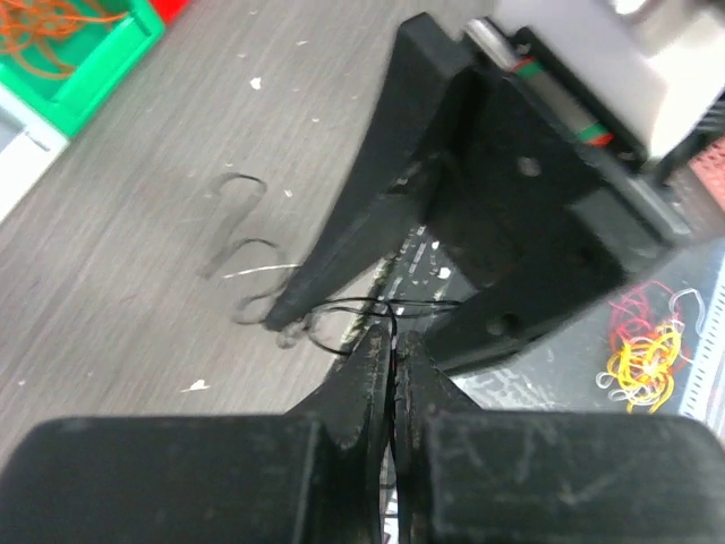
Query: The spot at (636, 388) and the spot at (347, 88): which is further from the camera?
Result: spot at (636, 388)
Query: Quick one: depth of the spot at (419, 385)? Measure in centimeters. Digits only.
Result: 9.4
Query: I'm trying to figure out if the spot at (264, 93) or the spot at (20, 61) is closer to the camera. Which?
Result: spot at (20, 61)
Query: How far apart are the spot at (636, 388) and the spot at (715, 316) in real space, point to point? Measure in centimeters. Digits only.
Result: 19.9
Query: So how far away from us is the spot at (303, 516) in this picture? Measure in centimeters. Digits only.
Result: 3.7
